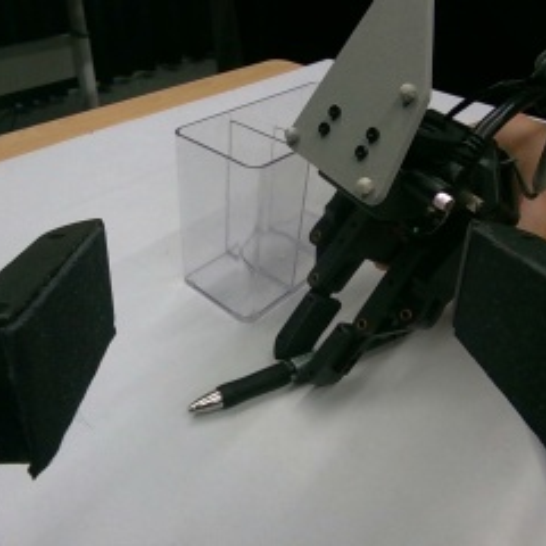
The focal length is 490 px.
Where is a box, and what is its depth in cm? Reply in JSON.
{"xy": [253, 217], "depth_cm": 24.8}
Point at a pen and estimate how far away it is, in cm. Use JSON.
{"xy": [246, 394], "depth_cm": 24.7}
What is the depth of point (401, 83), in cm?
16.7
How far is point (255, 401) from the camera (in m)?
0.25
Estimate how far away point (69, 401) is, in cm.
8.8
